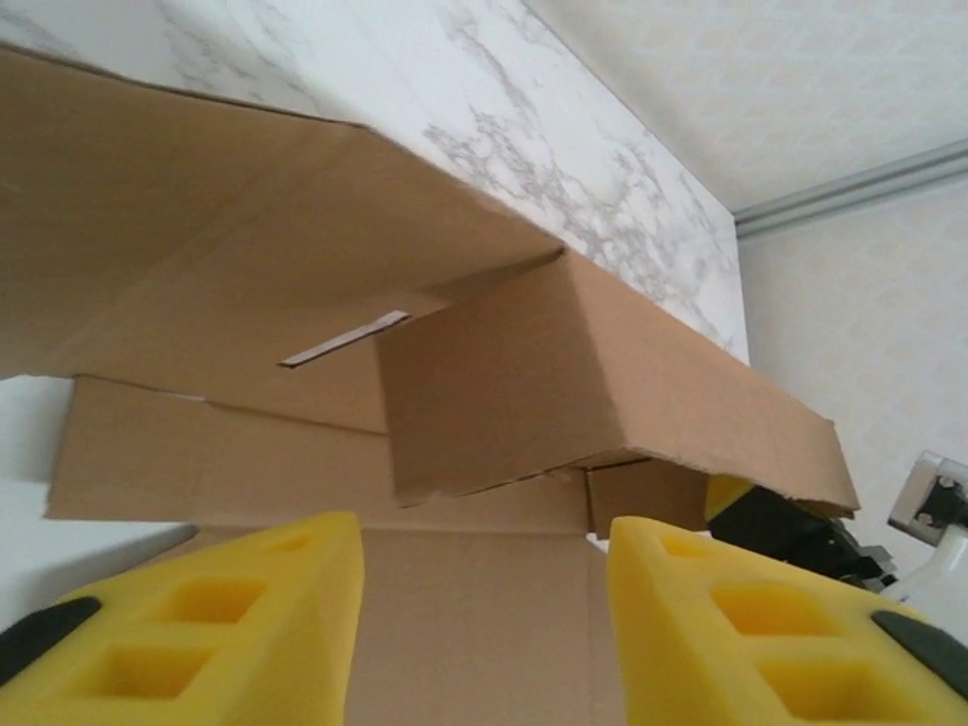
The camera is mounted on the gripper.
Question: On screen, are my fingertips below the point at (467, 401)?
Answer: yes

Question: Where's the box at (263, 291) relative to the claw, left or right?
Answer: left

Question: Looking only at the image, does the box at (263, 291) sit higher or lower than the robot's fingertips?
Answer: higher

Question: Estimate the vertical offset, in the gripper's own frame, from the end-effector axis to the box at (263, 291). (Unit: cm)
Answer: 1.8 cm up

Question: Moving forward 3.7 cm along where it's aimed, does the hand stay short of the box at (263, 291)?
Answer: yes

